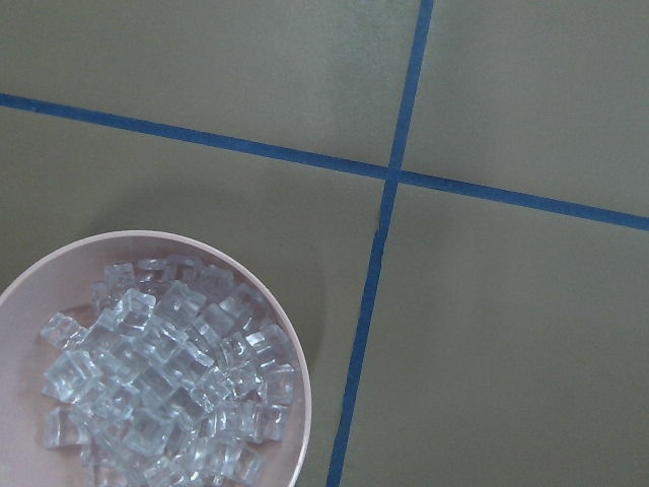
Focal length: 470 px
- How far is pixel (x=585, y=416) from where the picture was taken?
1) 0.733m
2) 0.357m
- 2)
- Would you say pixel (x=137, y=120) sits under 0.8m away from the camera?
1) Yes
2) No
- 1)
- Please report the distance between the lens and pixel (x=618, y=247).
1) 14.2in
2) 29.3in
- 1)
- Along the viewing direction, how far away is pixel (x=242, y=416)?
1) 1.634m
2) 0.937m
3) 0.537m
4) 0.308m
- 4)
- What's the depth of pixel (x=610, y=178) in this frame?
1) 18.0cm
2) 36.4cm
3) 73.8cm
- 2)
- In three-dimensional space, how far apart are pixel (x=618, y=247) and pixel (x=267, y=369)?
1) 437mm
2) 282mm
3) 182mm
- 2)
